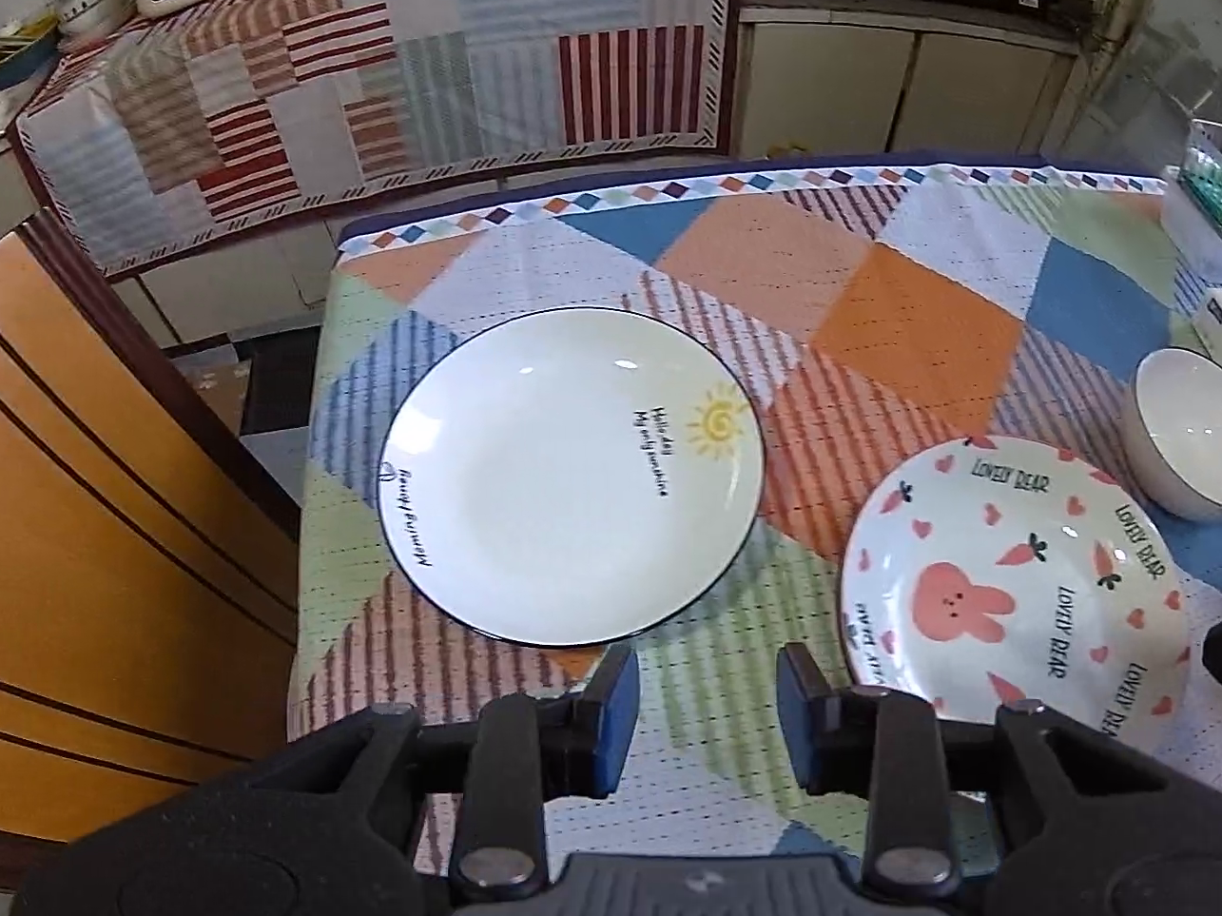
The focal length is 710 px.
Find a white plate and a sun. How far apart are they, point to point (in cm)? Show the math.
White plate: pixel (572, 472), depth ≈ 38.5 cm
Sun: pixel (715, 429), depth ≈ 38.8 cm
Gap in the image plane ≈ 8.1 cm
Depth gap = 38.8 - 38.5 = 0.3 cm
Total distance = √(gap in the image plane² + depth gap²) = √(8.1² + 0.3²) = 8.1 cm
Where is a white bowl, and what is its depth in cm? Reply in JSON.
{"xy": [1201, 451], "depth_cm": 38.8}
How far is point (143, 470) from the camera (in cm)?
39.9
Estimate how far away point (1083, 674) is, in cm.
31.9
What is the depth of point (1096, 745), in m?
0.08
